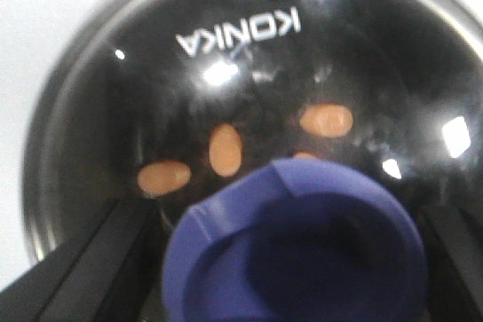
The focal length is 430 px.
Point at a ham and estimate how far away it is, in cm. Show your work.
Pixel: (328, 120)
Opposite edges: (300, 120), (352, 120)
Size in pixels = 352 - 300 = 52 px
Real size ≈ 2.7 cm
Distance = focal length · real size / size in pixels = 430 · 2.7 / 52 = 22.3 cm
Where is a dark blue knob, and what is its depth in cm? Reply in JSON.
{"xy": [297, 263], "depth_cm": 9.9}
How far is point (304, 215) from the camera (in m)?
0.096
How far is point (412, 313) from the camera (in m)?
0.097
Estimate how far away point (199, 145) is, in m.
0.228
